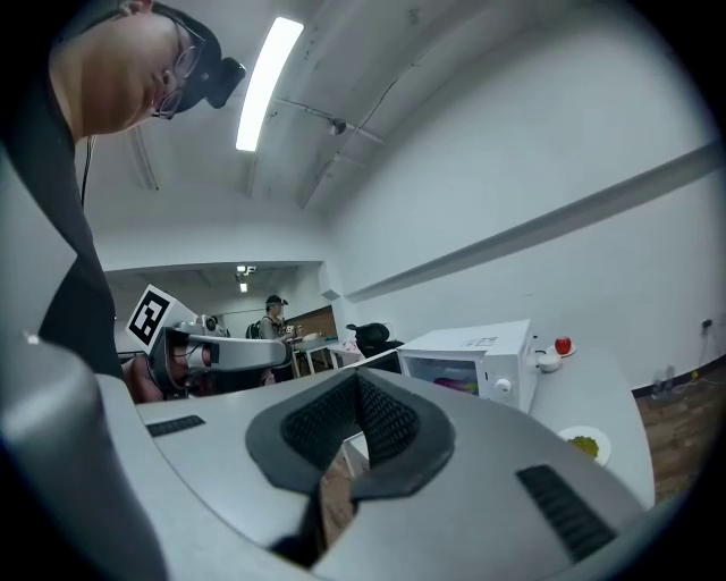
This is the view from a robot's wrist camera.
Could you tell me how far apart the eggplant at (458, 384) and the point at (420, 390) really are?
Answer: I get 61.8 cm.
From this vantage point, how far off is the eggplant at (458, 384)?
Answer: Approximately 52.0 cm.
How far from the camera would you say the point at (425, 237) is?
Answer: Around 156.0 cm.
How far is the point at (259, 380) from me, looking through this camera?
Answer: The camera is 16.4 cm from the point at (259, 380).
